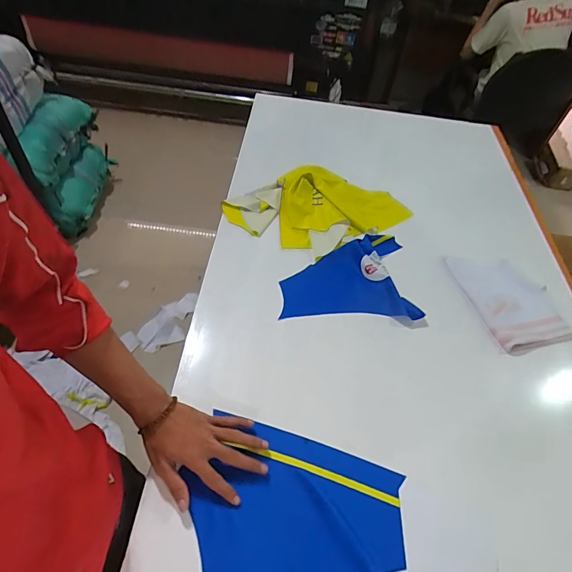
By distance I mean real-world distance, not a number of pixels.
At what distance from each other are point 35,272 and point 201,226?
88.72 inches

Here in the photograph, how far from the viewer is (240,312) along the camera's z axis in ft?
2.514

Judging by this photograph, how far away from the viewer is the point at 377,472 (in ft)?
1.833

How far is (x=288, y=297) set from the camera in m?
0.748

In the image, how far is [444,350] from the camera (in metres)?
0.715

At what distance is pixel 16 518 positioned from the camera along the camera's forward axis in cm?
28.1

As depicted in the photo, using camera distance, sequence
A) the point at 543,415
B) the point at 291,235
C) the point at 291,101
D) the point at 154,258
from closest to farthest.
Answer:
the point at 543,415 < the point at 291,235 < the point at 291,101 < the point at 154,258

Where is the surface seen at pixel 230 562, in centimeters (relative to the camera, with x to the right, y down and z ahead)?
(-7.1, 35.5, 49.7)

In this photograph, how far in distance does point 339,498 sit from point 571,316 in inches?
22.26

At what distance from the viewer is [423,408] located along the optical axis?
742mm

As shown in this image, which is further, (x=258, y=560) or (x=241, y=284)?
(x=241, y=284)

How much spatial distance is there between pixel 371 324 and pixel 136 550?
1.648ft

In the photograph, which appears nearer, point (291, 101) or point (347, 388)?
point (347, 388)

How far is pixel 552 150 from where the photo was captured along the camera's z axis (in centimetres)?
190.1

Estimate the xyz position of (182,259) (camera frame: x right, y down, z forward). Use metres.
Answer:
(-0.522, -0.135, 1.962)

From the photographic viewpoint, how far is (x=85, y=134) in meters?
1.982

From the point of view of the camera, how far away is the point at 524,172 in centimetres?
212.9

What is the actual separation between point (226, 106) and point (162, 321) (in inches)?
64.76

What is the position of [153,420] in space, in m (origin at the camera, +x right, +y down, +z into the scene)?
(-0.176, 0.179, 0.514)

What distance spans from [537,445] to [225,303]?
61.0 cm

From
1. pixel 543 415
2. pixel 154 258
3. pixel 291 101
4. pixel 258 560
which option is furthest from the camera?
pixel 154 258

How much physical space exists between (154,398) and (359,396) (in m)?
0.421

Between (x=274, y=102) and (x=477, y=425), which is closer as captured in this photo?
(x=477, y=425)
